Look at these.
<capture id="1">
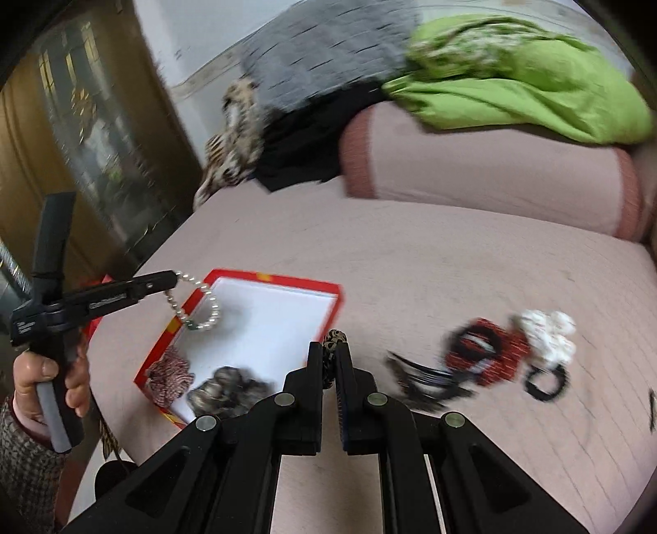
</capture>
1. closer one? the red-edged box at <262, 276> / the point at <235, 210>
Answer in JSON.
{"estimate": "red-edged box at <262, 276>"}
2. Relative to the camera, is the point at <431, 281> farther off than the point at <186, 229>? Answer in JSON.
{"estimate": false}
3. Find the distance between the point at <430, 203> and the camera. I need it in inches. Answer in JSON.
{"estimate_in": 19.6}
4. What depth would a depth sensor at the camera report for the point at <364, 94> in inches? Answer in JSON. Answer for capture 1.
{"estimate_in": 19.8}
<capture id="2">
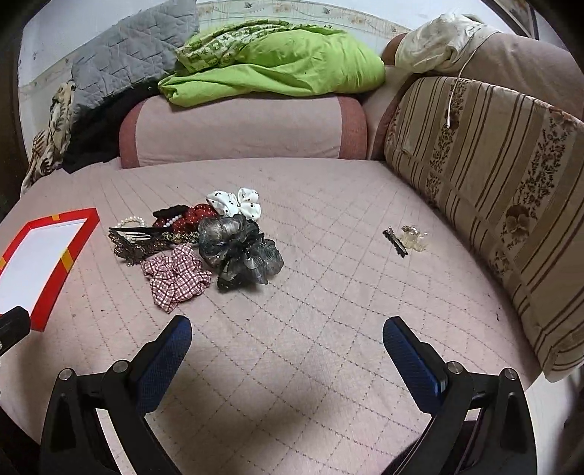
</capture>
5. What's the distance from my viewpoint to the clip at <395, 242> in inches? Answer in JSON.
{"estimate_in": 13.2}
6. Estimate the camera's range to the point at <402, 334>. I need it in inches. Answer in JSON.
{"estimate_in": 3.3}
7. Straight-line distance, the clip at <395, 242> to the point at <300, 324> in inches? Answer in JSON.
{"estimate_in": 8.2}
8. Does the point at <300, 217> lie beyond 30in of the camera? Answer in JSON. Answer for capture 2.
{"estimate": false}
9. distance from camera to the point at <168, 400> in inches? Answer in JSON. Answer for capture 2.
{"estimate_in": 5.6}
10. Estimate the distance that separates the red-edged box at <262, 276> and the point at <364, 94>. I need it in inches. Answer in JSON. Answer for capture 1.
{"estimate_in": 20.6}
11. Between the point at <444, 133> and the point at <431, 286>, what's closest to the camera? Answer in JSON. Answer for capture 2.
{"estimate": "point at <431, 286>"}
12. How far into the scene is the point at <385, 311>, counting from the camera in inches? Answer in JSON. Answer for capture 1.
{"estimate_in": 12.8}
